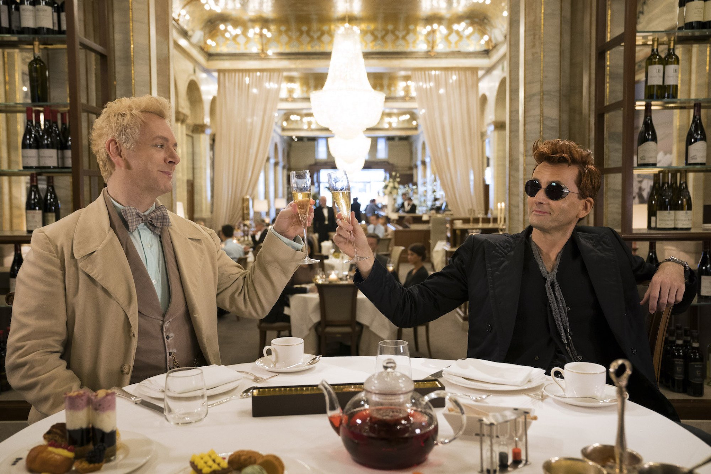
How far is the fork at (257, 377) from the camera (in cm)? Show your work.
Endpoints: (236, 370), (278, 375)
Real size ~ 12.3 cm
Size in the image = sqrt((278 - 236)**2 + (375 - 370)**2) = 42 px
Focal length ~ 570 px
Depth = focal length * real size / size in the image = 570 * 12.3 / 42 = 166.9 cm
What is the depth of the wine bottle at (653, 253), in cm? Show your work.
Endpoints: (655, 241), (651, 264)
Real size ~ 16.3 cm
Size in the image = sqrt((655 - 651)**2 + (264 - 241)**2) = 23 px
Depth = focal length * real size / size in the image = 570 * 16.3 / 23 = 404.0 cm
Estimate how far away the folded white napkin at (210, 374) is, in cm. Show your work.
Endpoints: (136, 391), (238, 372)
Real size ~ 28.6 cm
Size in the image = sqrt((238 - 136)**2 + (391 - 372)**2) = 104 px
Depth = focal length * real size / size in the image = 570 * 28.6 / 104 = 156.8 cm
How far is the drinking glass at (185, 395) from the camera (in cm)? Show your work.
Endpoints: (185, 367), (185, 423)
Real size ~ 12.8 cm
Size in the image = 423 - 367 = 56 px
Depth = focal length * real size / size in the image = 570 * 12.8 / 56 = 130.3 cm
